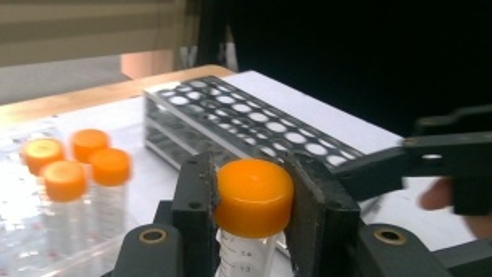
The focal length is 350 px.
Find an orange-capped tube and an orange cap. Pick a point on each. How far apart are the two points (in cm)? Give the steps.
Orange-capped tube: at (91, 140), depth ≈ 19.0 cm
Orange cap: at (108, 160), depth ≈ 17.8 cm
Offset across the image ≈ 1.7 cm
Depth offset = 19.0 − 17.8 = 1.2 cm
Straight-line distance = √(offset across the image² + depth offset²) = √(1.7² + 1.2²) = 2.1 cm
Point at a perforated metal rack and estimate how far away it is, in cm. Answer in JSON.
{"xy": [207, 116], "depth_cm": 33.9}
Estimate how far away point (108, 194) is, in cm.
18.2
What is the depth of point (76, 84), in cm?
209.5
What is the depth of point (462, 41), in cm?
90.5
